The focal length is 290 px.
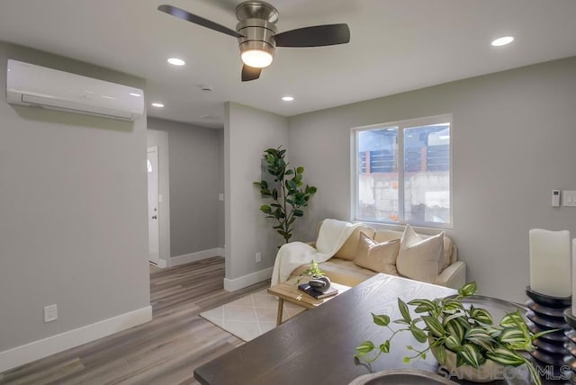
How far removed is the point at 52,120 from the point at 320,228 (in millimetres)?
3088

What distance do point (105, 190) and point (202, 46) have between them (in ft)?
5.17

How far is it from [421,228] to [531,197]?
1.05 meters

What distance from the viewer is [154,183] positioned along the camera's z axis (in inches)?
202

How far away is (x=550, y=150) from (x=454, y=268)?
136cm

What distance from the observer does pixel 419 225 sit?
341 centimetres

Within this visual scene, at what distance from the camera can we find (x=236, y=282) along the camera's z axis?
3.83 metres

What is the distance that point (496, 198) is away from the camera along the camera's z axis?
9.32ft

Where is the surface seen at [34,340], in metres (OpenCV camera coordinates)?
(-2.03, 1.19, 2.30)

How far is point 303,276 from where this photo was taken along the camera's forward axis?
9.45ft

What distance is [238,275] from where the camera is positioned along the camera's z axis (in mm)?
3875

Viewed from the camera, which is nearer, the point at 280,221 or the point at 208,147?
the point at 280,221

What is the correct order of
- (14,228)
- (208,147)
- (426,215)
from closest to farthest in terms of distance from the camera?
(14,228) < (426,215) < (208,147)

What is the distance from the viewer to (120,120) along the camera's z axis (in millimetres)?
2729

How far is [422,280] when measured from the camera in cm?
273

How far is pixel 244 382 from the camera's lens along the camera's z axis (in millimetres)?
786

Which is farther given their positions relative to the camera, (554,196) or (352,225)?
(352,225)

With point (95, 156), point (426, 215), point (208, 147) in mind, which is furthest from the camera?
point (208, 147)

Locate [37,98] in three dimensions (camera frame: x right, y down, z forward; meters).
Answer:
(-1.89, -0.71, 2.16)

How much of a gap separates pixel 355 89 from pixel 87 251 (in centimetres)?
319

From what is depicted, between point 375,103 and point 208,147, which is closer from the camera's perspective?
point 375,103

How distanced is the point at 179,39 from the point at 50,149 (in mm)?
1417

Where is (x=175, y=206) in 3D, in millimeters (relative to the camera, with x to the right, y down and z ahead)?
(-1961, 242, 4973)
